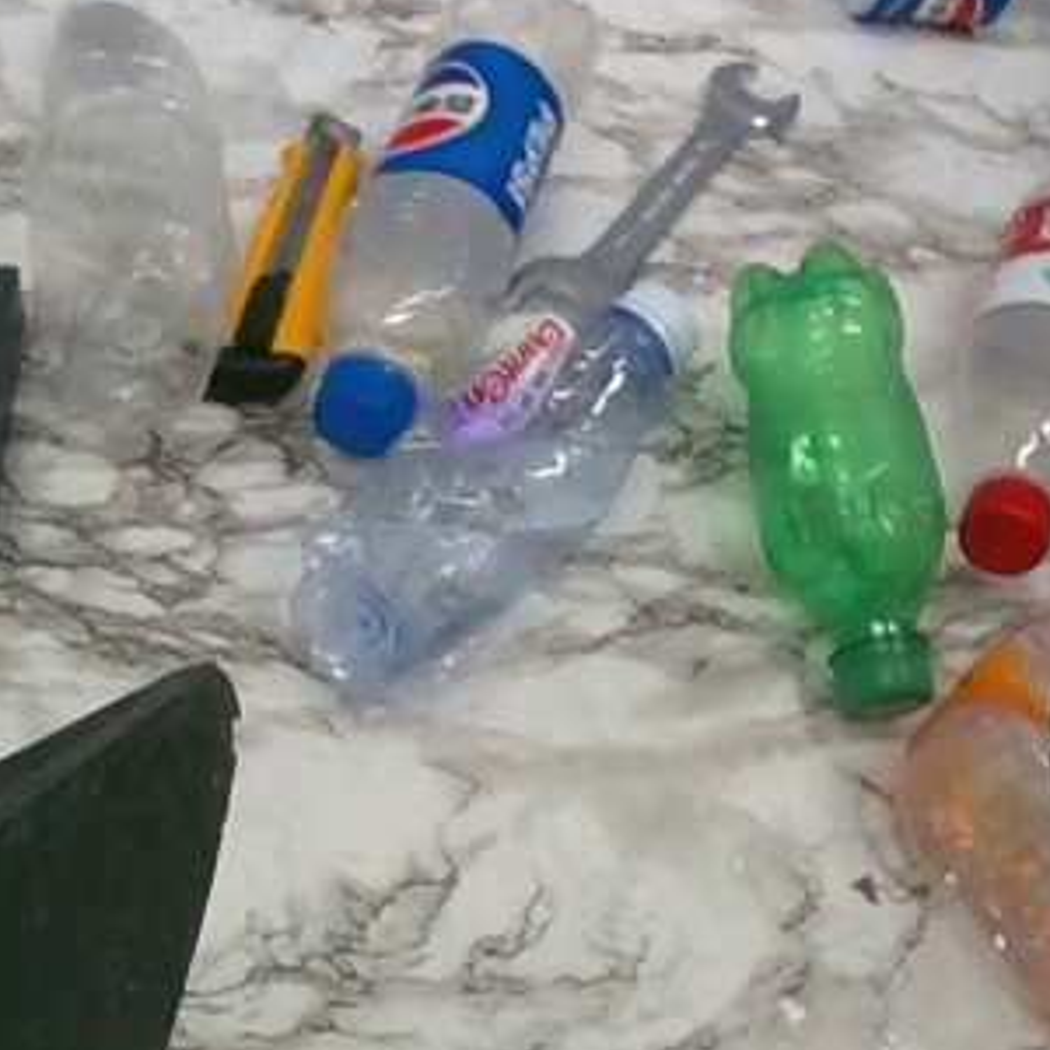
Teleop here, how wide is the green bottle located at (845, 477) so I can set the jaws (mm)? Around 58 mm
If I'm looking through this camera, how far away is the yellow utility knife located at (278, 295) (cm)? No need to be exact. Around 46 cm
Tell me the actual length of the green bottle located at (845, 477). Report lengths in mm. Around 159 mm
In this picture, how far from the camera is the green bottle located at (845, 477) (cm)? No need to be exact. Around 43 cm
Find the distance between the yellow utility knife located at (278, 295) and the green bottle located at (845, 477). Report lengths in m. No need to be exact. Around 0.20 m
